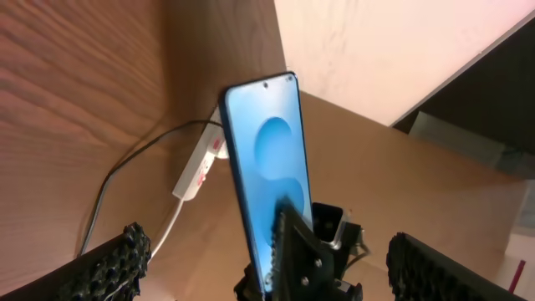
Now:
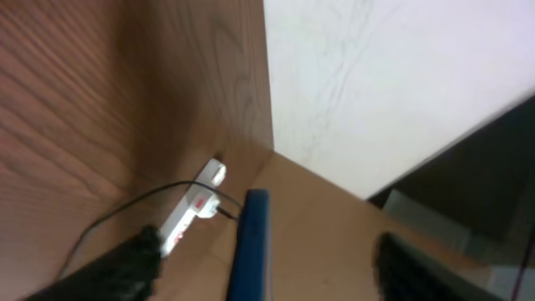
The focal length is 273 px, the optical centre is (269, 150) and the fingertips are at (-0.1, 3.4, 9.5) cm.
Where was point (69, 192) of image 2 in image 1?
[74, 140]
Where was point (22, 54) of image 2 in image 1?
out of view
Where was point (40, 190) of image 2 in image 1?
[41, 139]
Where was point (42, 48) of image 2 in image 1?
out of view
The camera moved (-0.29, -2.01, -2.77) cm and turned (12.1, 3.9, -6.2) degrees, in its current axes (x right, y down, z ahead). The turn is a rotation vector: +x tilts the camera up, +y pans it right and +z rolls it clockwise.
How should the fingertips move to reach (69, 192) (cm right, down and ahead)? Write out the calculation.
Same point in image 1: (74, 140)
Lens distortion: small
Without the rotation = (74, 140) rotated by (-12.1, -3.9, 6.2) degrees = (42, 176)
Parallax in x = 42 - 69 = -27 px
Pixels from centre = 42 - 269 = -227 px
Depth = (focal length · move right - pixels from centre · move ahead) / parallax = (273 · (-0.29) - (-227) · (-2.77)) / (-27) = (-79.17 - 628.79) / (-27) = -707.96 / (-27) = 26.2 cm
Right of the camera ≈ -19.5 cm
Down from the camera ≈ 4.1 cm
Offset = (right, down, depth) - fingertips = (-19.5, 4.1, 26.2) - (-0.1, 3.4, 9.5) = (-19.4, 0.7, 16.7) cm
Would the fingertips close on that exact spot? no
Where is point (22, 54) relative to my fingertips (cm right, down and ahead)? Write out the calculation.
Same point in image 1: out of view, so can't triangulate
Depth ≈ 17.7 cm
Right of the camera ≈ -16.2 cm
Down from the camera ≈ -6.3 cm
Offset = (right, down, depth) - fingertips = (-16.2, -6.3, 17.7) - (-0.1, 3.4, 9.5) = (-16.1, -9.7, 8.2) cm
Would the fingertips close on that exact spot? no
